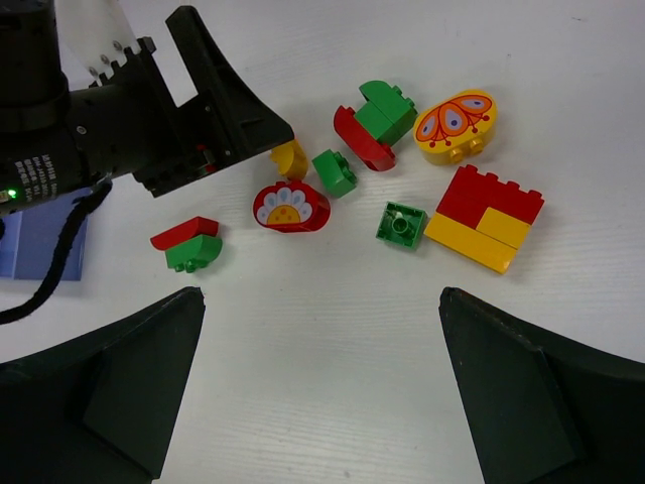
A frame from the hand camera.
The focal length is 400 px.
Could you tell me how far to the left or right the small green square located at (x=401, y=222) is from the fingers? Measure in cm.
Right 6.6 cm.
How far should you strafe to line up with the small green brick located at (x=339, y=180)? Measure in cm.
Right 1.5 cm.
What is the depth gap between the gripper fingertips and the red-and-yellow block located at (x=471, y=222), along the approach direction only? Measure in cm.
~11.6 cm.
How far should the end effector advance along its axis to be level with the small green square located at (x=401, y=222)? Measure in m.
~0.140 m.
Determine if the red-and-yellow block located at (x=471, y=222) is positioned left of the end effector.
No.
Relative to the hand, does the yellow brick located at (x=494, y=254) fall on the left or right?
Right.
